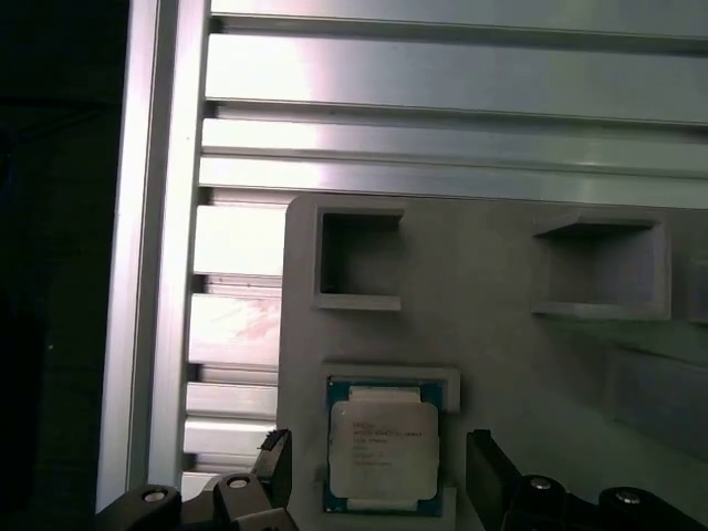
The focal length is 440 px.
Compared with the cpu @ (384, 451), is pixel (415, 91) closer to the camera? no
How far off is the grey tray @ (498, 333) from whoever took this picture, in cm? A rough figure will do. about 19 centimeters
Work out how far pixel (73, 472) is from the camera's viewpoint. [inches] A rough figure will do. about 40 inches
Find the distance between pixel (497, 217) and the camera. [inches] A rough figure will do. about 7 inches
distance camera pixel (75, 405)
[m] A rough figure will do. about 1.03 meters
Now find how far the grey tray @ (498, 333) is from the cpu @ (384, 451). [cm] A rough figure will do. about 7 centimeters
